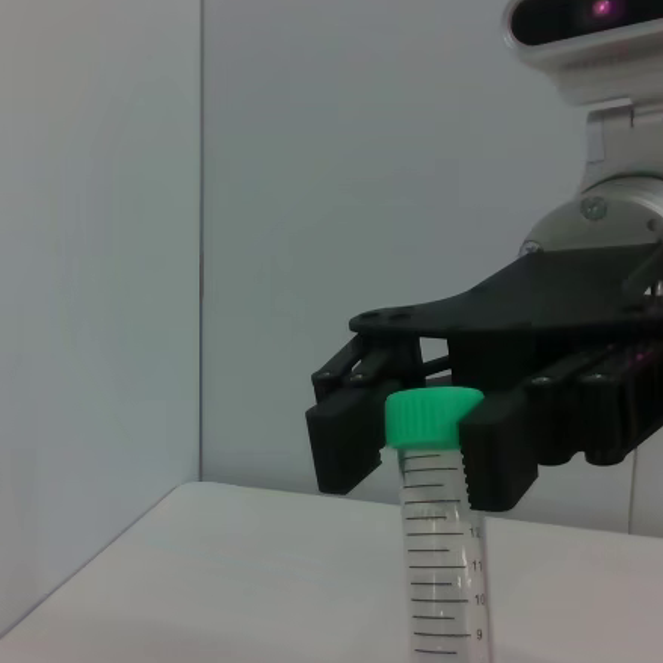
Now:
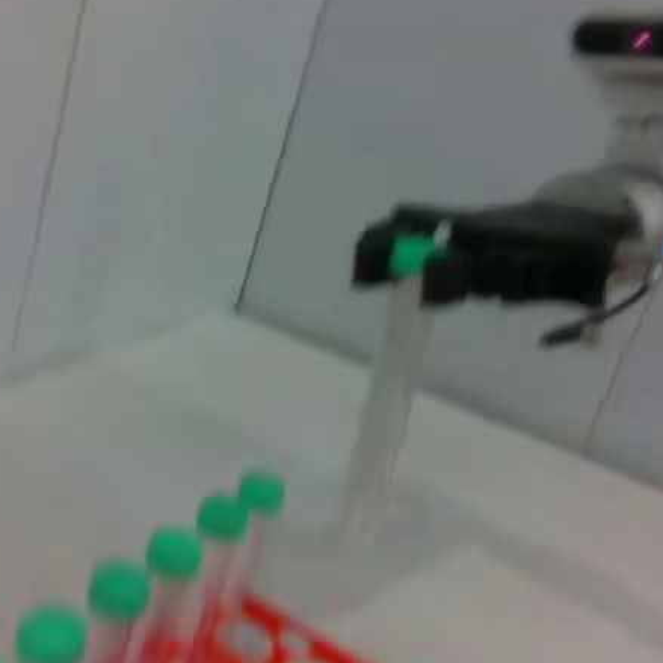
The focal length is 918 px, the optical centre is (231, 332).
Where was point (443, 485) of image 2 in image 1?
[505, 609]
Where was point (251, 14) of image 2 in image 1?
[129, 134]
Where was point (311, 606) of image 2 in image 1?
out of view
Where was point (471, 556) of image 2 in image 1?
out of view
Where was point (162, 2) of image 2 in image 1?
[23, 143]
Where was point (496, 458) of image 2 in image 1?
[544, 552]
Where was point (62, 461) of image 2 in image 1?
out of view
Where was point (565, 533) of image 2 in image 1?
out of view
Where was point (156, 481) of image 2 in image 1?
out of view
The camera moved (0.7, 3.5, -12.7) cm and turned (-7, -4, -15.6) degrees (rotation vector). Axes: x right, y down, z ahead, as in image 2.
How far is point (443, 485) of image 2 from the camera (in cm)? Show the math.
Same point in image 1: (505, 609)
Lens distortion: small
Without the rotation = (505, 609) rotated by (7, 4, 15.6) degrees = (496, 566)
Disparity in y = 566 - 485 = 81 px
Pixels from centre = 566 - 332 = 234 px
Depth = (focal length · move down - pixels from centre · move ahead) / disparity = (918 · 3.5 - 234 · (-12.7)) / 81 = (3213 - (-2971.8)) / 81 = 6184.8 / 81 = 76.4 cm
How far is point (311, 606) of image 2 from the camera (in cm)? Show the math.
Same point in image 1: out of view, so can't triangulate
Depth ≈ 54.8 cm
